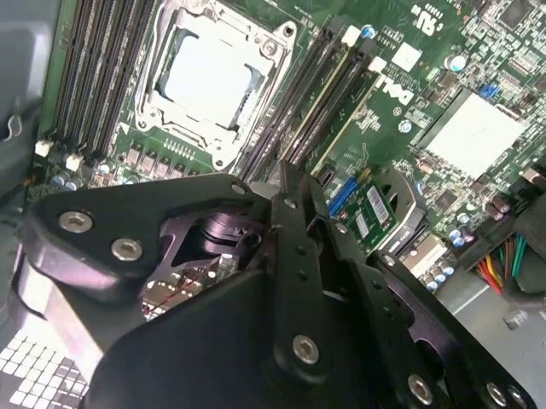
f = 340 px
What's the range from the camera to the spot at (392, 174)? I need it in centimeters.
I'd say 20.0 cm.
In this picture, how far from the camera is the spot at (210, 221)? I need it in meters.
It's about 0.113 m away.
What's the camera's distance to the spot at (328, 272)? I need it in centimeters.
Looks like 11.3 cm.
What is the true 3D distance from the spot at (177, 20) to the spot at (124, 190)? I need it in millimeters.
137 mm or so.
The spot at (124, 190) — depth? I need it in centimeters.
Close to 8.8 cm.
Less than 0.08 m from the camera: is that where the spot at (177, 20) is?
no
